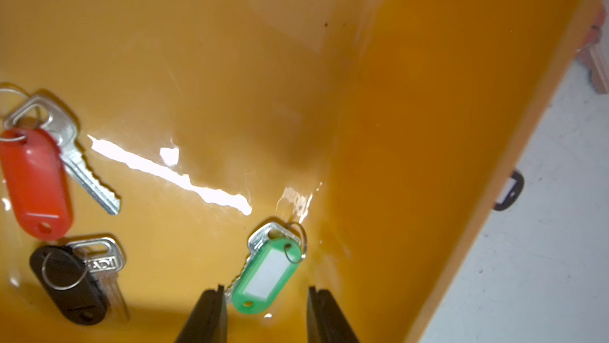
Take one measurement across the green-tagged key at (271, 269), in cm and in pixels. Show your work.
Physical size ≈ 2.5 cm
Opposite edges: (250, 254), (287, 281)
Apparent size = √((287 − 250)² + (281 − 254)²) = 46 px
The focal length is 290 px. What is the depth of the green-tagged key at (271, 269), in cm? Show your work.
Depth = focal length × physical size ÷ apparent size = 290 × 2.5 ÷ 46 = 15.8 cm
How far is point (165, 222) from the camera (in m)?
0.135
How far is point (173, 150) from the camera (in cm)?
12.3
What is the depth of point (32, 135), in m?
0.110
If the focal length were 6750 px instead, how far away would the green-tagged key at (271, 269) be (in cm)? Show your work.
Depth = focal length × physical size ÷ apparent size = 6750 × 2.5 ÷ 46 = 366.8 cm
